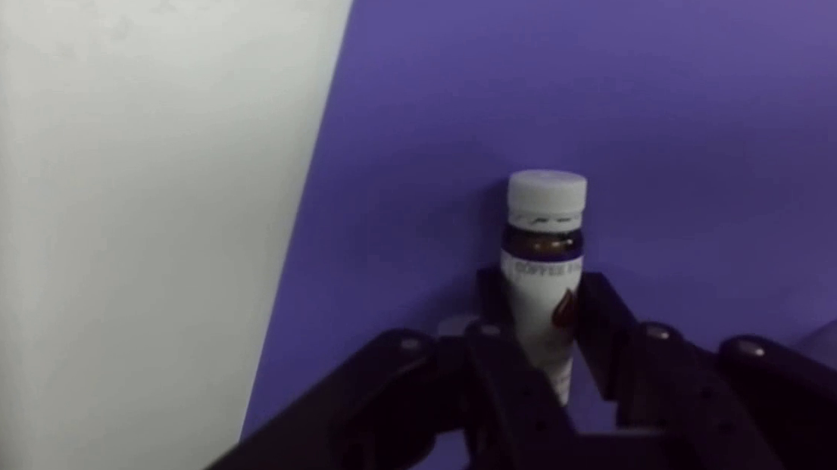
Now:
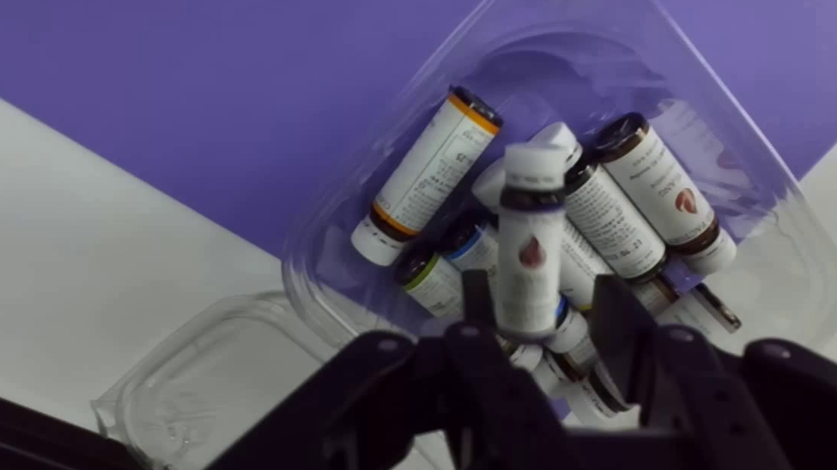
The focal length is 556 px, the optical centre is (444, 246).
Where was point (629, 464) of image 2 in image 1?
on the gripper
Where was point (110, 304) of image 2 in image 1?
out of view
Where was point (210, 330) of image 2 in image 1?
out of view
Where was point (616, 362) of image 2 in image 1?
on the gripper
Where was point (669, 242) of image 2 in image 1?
out of view
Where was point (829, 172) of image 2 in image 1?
out of view
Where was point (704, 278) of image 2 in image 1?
out of view
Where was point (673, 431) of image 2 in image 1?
on the gripper
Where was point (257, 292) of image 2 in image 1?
out of view
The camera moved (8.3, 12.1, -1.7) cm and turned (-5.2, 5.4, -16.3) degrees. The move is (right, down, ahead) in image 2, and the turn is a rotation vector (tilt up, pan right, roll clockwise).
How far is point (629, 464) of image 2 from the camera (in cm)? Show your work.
In image 1: it moves with the camera, so can't triangulate
Depth ≈ 8.9 cm
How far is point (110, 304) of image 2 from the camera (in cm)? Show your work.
In image 1: out of view, so can't triangulate
Depth ≈ 26.9 cm
